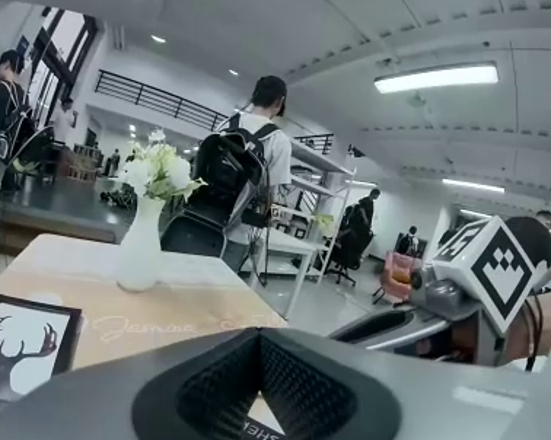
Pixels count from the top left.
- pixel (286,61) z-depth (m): 2.63
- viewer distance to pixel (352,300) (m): 3.12
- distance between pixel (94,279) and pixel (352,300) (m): 3.34
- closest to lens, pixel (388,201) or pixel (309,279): pixel (309,279)
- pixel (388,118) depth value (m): 3.37
